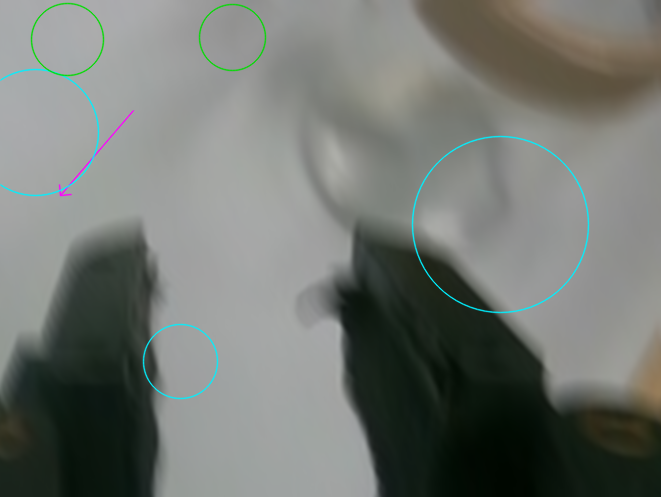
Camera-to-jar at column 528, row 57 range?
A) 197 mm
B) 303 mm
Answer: A) 197 mm
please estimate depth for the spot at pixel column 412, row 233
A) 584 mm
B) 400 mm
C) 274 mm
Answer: C) 274 mm
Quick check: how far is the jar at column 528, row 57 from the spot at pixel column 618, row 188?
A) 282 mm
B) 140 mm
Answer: B) 140 mm
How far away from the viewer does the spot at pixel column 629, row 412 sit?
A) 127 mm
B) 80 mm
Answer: B) 80 mm
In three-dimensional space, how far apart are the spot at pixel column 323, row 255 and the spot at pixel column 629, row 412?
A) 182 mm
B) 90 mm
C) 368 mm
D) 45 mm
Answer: A) 182 mm
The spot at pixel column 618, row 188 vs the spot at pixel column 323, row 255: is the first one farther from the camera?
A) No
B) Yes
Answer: B) Yes
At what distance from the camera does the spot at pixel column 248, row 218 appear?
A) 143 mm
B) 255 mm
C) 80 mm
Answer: B) 255 mm
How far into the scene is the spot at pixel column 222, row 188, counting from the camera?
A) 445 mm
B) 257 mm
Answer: B) 257 mm
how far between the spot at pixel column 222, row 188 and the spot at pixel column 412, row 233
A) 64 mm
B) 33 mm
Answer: A) 64 mm
